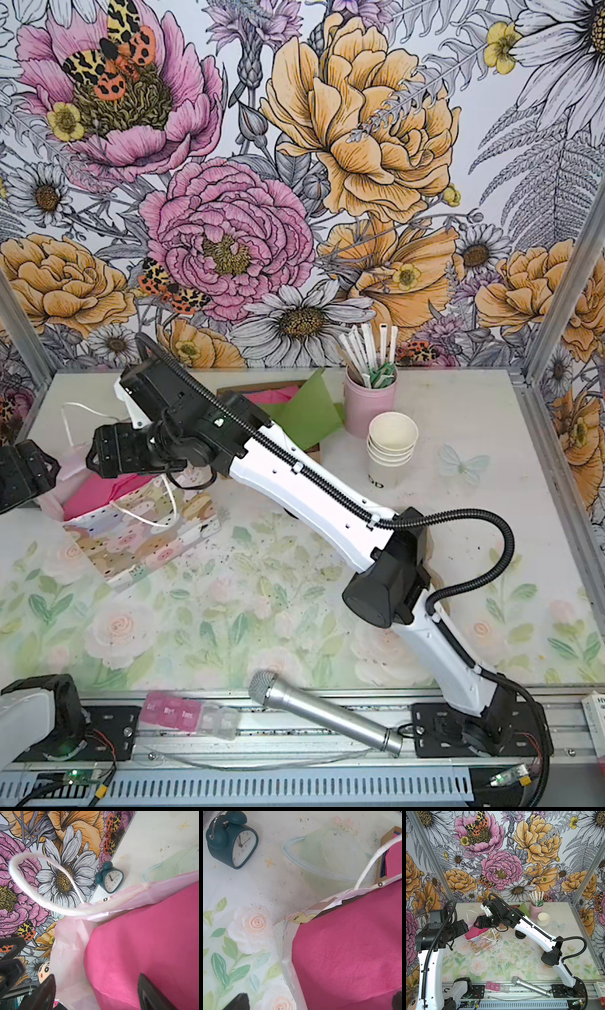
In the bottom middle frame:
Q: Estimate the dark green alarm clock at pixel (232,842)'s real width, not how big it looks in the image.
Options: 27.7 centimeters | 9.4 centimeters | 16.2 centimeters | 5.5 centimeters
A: 9.4 centimeters
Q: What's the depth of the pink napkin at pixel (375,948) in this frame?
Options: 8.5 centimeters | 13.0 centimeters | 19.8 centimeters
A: 19.8 centimeters
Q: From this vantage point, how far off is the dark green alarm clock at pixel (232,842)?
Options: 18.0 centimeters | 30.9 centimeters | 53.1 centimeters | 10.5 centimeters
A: 30.9 centimeters
